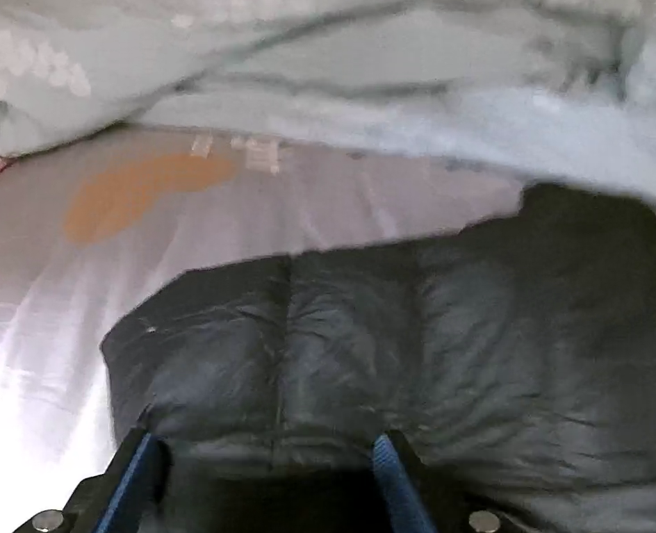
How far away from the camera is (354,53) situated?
0.378 m

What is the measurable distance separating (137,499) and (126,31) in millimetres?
401

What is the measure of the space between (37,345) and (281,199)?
0.594 feet

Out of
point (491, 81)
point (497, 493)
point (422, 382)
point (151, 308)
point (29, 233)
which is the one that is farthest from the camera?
point (491, 81)

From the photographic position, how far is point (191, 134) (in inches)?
14.95

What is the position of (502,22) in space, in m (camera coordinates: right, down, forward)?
(0.206, -0.280, 0.400)

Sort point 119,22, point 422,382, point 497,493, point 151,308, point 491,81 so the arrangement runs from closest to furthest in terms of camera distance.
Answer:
point 497,493, point 422,382, point 151,308, point 119,22, point 491,81

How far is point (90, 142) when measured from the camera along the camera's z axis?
1.278 feet

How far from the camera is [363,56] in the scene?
0.378 metres

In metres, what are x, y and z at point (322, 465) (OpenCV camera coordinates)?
(0.000, 0.053, 0.107)

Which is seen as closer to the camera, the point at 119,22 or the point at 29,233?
the point at 29,233

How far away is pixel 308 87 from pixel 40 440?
35.2cm

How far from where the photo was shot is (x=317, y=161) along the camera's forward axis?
339 mm

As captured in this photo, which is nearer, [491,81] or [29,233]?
[29,233]

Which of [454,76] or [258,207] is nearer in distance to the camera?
[258,207]

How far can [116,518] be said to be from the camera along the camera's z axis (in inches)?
2.60

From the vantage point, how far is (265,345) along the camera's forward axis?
131 millimetres

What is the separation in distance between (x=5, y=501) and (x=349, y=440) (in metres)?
0.142

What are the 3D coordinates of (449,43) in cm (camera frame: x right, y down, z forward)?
(12.9, -22.7, 38.0)

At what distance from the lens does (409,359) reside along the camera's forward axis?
0.133 metres

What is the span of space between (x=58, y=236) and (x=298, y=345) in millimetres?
226

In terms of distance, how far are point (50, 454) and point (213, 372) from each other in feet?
0.297

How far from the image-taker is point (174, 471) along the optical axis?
0.105m
